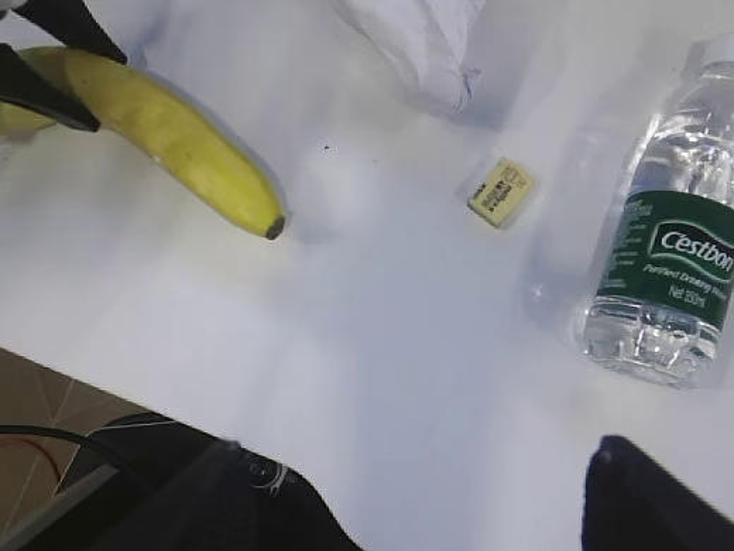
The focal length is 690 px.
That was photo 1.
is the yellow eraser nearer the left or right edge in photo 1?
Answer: Right.
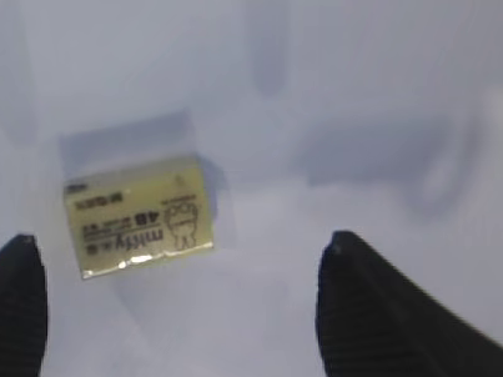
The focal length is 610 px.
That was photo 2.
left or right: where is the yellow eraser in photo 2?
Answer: Left.
